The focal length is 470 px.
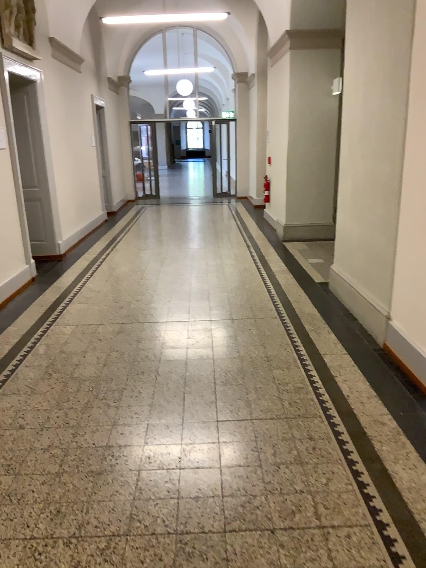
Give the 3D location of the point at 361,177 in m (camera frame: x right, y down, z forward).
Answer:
(1.28, -0.86, 4.07)

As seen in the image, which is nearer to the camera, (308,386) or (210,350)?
(308,386)

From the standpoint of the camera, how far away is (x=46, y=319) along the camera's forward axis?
171 inches

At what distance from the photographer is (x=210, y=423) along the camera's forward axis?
2.71m

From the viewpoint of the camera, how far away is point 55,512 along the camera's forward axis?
2072 mm

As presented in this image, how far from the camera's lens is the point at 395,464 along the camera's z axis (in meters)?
2.31

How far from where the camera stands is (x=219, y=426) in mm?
2682

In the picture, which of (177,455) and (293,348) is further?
(293,348)

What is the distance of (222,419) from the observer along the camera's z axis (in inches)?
108

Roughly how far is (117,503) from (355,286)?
2.94 meters

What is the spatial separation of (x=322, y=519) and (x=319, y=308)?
256cm

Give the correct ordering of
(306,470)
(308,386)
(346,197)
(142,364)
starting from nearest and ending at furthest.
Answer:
(306,470), (308,386), (142,364), (346,197)

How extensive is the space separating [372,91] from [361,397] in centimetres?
241

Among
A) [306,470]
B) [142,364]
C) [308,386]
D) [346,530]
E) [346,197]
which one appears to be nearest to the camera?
[346,530]

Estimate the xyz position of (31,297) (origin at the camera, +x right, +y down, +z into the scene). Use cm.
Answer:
(-187, 20, 491)

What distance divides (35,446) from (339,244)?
3.33m

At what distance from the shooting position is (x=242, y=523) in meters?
1.99

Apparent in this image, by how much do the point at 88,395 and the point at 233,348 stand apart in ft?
3.84

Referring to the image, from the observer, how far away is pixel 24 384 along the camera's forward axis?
10.5 feet

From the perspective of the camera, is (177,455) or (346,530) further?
(177,455)

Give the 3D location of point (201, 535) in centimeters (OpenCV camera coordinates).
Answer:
(-4, 105, 194)

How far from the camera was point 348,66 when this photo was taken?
162 inches

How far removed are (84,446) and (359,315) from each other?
8.52ft
